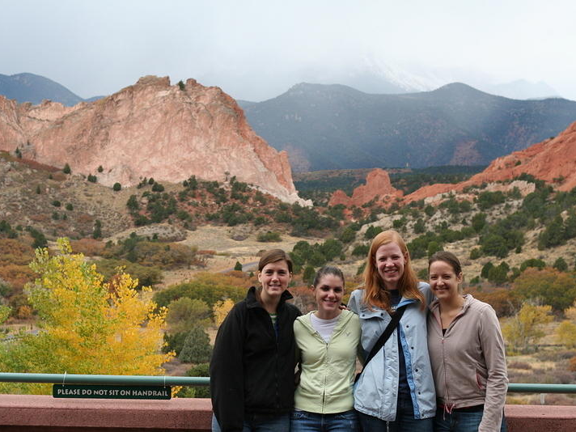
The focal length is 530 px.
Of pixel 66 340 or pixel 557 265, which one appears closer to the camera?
pixel 66 340

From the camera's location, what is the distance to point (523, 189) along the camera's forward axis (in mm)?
49458

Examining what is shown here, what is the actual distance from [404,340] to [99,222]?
190ft

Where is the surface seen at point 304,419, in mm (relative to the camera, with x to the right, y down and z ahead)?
(87, 1066, 2781)

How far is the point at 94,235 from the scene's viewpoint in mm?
53265

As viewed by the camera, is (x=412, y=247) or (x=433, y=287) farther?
(x=412, y=247)

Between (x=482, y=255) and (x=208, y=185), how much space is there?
41.5 metres

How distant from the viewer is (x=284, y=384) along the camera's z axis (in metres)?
2.76

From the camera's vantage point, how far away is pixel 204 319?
20.9m

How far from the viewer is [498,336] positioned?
261cm

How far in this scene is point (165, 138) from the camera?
68.3m

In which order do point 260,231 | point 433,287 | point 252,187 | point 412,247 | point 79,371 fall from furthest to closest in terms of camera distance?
point 252,187 > point 260,231 > point 412,247 > point 79,371 > point 433,287

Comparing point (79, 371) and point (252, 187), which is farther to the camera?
point (252, 187)

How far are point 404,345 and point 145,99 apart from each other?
72766 mm

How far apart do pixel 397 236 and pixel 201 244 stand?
157 feet

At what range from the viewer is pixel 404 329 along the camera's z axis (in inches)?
108

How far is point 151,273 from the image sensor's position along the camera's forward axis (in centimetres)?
3157

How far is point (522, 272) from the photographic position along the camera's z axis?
25.7 metres

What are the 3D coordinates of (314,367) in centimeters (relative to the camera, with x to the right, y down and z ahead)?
(14, 80, 280)

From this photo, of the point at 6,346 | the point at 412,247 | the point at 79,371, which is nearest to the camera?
the point at 79,371

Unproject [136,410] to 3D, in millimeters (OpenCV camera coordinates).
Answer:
(-900, 1155, 3136)

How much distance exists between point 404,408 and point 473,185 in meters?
58.8

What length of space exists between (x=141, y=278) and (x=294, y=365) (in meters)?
29.0
